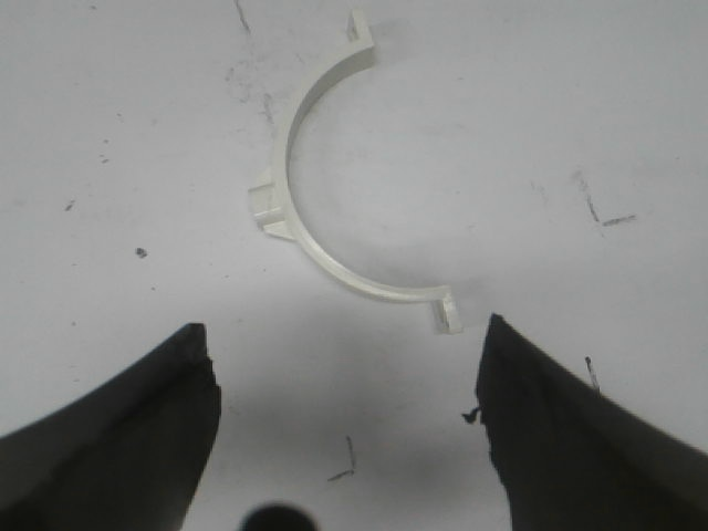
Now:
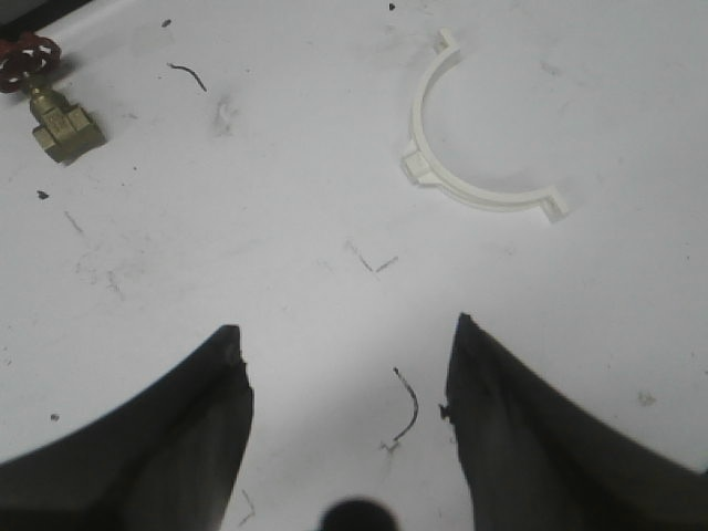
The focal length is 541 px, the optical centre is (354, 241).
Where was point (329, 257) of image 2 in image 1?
[549, 183]
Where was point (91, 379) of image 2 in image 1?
[204, 220]
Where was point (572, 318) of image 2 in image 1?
out of view
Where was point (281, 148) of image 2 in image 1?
[533, 20]
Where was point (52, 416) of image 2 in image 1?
[141, 246]
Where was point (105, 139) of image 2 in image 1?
out of view
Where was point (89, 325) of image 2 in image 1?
[221, 151]
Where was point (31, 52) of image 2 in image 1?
out of view
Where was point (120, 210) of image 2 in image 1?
[303, 19]
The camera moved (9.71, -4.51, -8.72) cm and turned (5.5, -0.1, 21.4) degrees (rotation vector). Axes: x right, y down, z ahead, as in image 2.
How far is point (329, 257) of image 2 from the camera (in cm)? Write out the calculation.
Same point in image 1: (549, 183)
Lens distortion: small
Without the rotation = (549, 183) rotated by (-5.5, 0.1, -21.4) degrees = (523, 168)
Disparity in x = 523 - 329 = 194 px
Pixels from centre = 523 - 354 = 169 px
Depth = (focal length · move right - pixels from centre · move ahead) / disparity = (541 · 9.71 - 169 · (-8.72)) / 194 = (5253.11 - (-1473.68)) / 194 = 6726.79 / 194 = 34.7 cm
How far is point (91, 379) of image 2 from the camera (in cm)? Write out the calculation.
Same point in image 1: (204, 220)
Lens distortion: small
Without the rotation = (204, 220) rotated by (-5.5, 0.1, -21.4) degrees = (216, 327)
Disparity in x = 216 - 91 = 125 px
Pixels from centre = 216 - 354 = -138 px
Depth = (focal length · move right - pixels from centre · move ahead) / disparity = (541 · 9.71 - (-138) · (-8.72)) / 125 = (5253.11 - 1203.36) / 125 = 4049.75 / 125 = 32.4 cm
